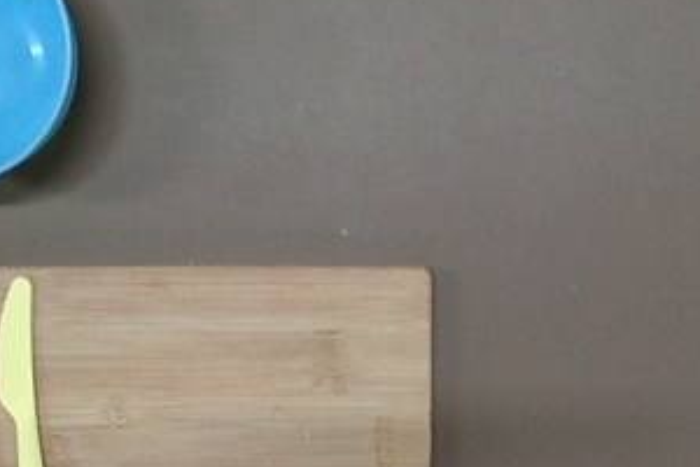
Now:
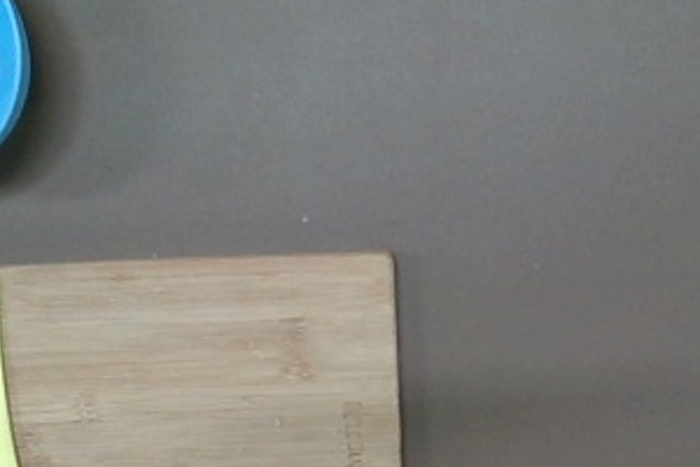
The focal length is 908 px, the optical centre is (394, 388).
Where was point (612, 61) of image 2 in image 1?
[656, 86]
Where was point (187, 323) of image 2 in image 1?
[222, 331]
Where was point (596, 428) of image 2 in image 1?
[626, 451]
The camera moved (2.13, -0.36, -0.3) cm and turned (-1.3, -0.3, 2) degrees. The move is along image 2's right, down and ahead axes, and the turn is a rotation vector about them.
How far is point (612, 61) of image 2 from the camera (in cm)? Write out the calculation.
Same point in image 1: (656, 86)
Lens distortion: small
With the camera's turn undone = (656, 86) rotated by (1.3, 0.3, -2) degrees = (652, 53)
Parallax in x = 652 - 612 = 40 px
Pixels from centre = 652 - 394 = 258 px
Depth = (focal length · move right - pixels from centre · move ahead) / parallax = (908 · 2.13 - 258 · (-0.3)) / 40 = (1934.04 - (-77.4)) / 40 = 2011.44 / 40 = 50.3 cm
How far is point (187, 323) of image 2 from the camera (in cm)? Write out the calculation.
Same point in image 1: (222, 331)
Lens distortion: small
With the camera's turn undone = (222, 331) rotated by (1.3, 0.3, -2) degrees = (224, 316)
Parallax in x = 224 - 187 = 37 px
Pixels from centre = 224 - 394 = -170 px
Depth = (focal length · move right - pixels from centre · move ahead) / parallax = (908 · 2.13 - (-170) · (-0.3)) / 37 = (1934.04 - 51) / 37 = 1883.04 / 37 = 50.9 cm
